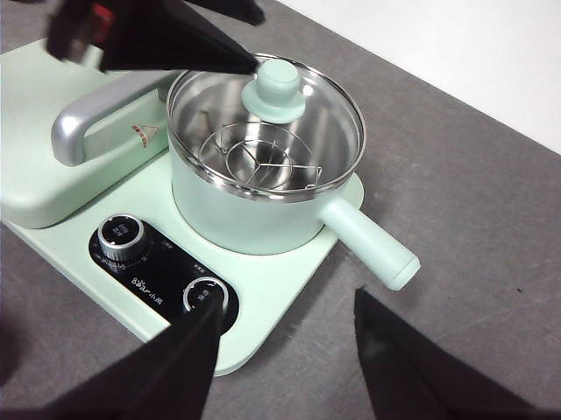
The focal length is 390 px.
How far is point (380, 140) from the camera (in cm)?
54.6
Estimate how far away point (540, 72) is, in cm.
56.7
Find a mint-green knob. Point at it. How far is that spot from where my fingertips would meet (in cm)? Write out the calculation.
Where the fingertips would meet: pixel (290, 303), depth ≈ 12.3 cm
Mint-green knob: pixel (272, 96), depth ≈ 27.4 cm
Forward = object depth - fingertip depth = 27.4 - 12.3 = 15.1 cm
Right of the fingertips ≈ -1.2 cm
Down from the fingertips ≈ -10.8 cm
Straight-line distance = √(forward² + right² + down²) = √(15.1² + (-1.2)² + (-10.8)²) = 18.6 cm
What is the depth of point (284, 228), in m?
0.31
